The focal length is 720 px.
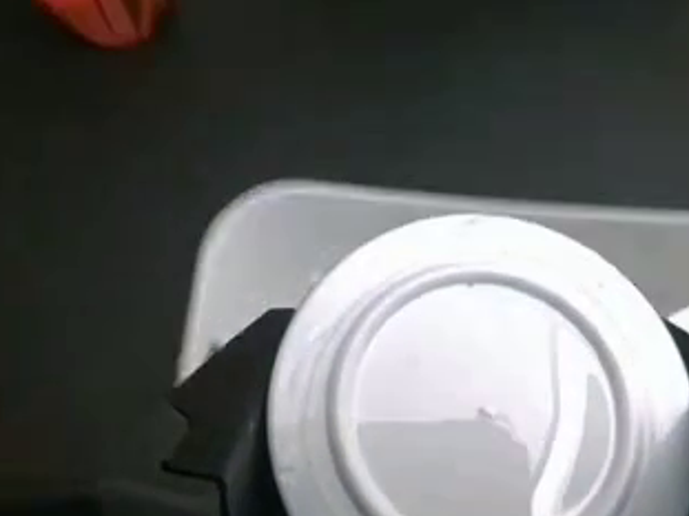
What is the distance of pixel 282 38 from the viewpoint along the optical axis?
12.12 inches

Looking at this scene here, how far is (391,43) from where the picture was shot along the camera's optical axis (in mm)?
306

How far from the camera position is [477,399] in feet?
0.219

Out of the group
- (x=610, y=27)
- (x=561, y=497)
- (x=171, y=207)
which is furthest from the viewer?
(x=610, y=27)

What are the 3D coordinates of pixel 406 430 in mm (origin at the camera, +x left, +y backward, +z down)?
(-6, -66, 16)

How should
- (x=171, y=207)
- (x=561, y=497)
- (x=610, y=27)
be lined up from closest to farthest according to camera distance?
(x=561, y=497) → (x=171, y=207) → (x=610, y=27)

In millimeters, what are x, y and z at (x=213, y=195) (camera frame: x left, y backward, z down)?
(51, -282, -24)

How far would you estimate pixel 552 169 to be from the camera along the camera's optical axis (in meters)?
0.284

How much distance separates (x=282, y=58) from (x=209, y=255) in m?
0.147

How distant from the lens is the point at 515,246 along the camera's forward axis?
0.075 meters

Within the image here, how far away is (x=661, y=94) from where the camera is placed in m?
0.296

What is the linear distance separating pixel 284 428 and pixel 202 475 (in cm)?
1.3

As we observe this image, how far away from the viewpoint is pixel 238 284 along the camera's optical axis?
18.6 centimetres

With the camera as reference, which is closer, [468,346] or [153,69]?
[468,346]

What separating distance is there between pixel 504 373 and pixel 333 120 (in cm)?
23.6

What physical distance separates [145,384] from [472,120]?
0.163 metres

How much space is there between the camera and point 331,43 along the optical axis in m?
0.307

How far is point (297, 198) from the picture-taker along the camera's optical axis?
192 millimetres

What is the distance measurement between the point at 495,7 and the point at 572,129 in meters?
0.068

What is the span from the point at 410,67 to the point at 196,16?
0.098 m

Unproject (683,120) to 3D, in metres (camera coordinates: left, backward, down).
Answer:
(-0.140, -0.292, -0.057)

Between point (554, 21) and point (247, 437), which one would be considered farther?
point (554, 21)

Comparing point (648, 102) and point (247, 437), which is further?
point (648, 102)
